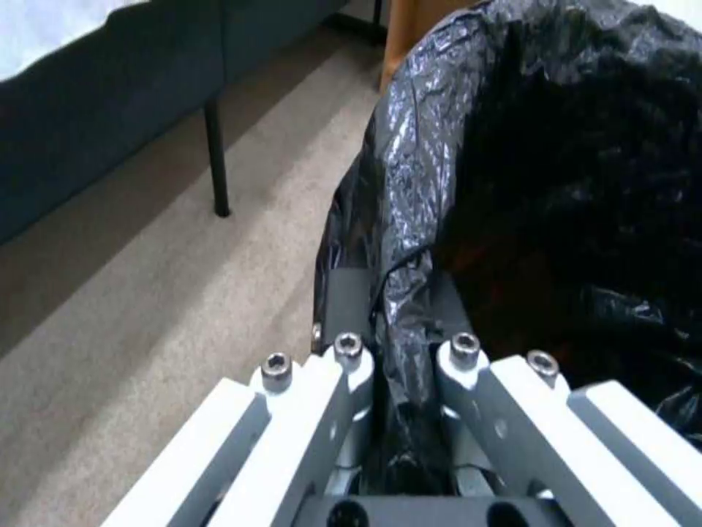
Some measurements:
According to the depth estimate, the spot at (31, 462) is 0.396 m from the camera.
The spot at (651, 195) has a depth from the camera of 0.177 m.
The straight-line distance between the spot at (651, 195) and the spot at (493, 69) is 0.105 m.
